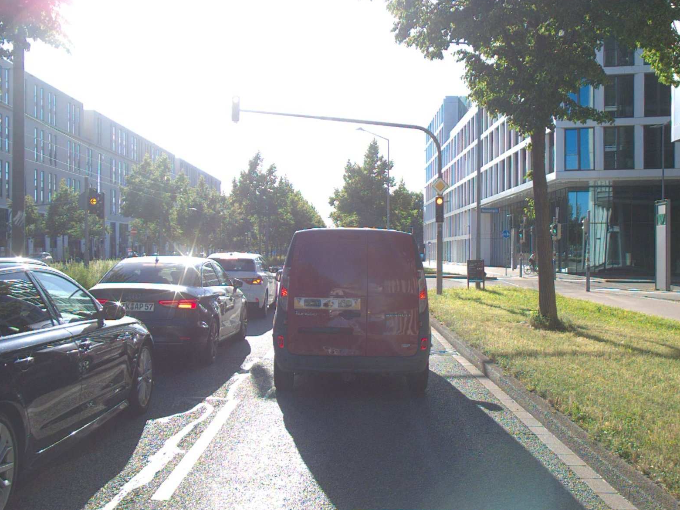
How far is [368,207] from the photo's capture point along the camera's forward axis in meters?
67.3

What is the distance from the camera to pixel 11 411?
4.18 m

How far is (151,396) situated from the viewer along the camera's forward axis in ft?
22.4

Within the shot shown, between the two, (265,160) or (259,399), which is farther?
(265,160)

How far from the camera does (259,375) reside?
8.78m

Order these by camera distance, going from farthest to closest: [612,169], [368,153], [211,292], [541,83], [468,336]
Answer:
1. [368,153]
2. [612,169]
3. [541,83]
4. [468,336]
5. [211,292]

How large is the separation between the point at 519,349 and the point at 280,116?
15535mm

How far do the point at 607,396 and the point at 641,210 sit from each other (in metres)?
49.9

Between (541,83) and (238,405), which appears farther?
(541,83)

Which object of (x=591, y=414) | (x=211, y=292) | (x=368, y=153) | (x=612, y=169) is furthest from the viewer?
(x=368, y=153)

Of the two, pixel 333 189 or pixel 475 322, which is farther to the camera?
pixel 333 189

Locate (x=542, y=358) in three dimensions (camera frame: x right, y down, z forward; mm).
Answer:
(2734, 1329, 9393)

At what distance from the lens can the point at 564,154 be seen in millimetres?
49038

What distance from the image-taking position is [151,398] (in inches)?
269

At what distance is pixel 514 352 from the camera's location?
9.97 m

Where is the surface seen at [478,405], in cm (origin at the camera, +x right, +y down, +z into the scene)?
(144, 149, 723)

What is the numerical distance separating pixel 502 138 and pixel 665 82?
178ft

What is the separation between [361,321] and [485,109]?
804 centimetres

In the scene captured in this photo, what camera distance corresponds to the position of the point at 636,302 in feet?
78.8

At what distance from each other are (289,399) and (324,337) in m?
0.72

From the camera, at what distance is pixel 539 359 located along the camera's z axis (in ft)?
30.0

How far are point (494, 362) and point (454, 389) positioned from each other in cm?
141

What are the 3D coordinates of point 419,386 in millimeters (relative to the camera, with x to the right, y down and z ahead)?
(887, 1392, 7819)
